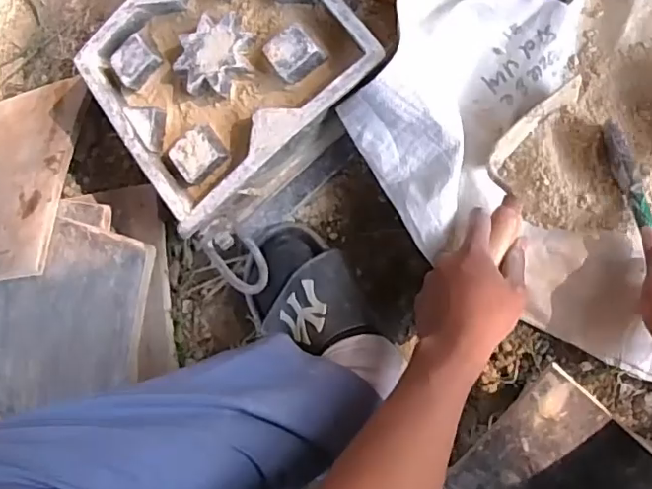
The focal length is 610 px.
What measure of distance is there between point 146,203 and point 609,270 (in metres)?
0.502

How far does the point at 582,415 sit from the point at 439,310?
15.2cm

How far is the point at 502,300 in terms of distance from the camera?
1.591 feet

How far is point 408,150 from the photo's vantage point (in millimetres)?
539

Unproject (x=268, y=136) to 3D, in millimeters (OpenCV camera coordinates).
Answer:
(-51, -91, 511)

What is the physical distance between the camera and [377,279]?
62.7 centimetres

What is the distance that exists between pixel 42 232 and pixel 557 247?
544 millimetres

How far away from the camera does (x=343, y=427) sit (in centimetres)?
48.5

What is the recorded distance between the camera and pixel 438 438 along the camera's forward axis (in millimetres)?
398

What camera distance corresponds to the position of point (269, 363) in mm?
503

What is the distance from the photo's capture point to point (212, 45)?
52.5 centimetres

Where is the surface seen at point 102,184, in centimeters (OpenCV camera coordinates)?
(-27.4, -7.6, 70.0)

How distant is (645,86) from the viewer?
0.555 meters

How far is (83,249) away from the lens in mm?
637

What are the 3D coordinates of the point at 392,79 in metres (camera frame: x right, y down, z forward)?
(0.049, -0.134, 0.484)
